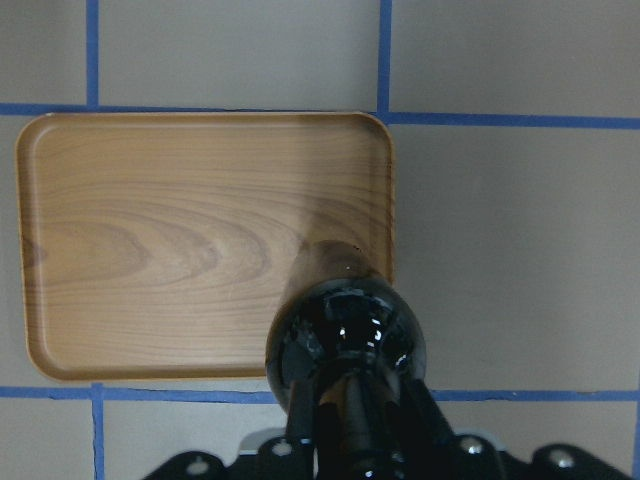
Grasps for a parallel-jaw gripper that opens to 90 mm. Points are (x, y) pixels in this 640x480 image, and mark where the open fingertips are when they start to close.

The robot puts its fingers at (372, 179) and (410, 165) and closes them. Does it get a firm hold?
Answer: Yes

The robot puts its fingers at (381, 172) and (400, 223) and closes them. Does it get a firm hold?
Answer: No

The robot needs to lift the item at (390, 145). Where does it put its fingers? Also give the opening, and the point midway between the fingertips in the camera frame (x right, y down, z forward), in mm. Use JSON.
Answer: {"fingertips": [[373, 189], [410, 171]], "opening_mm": 35, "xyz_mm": [57, -49, 391]}

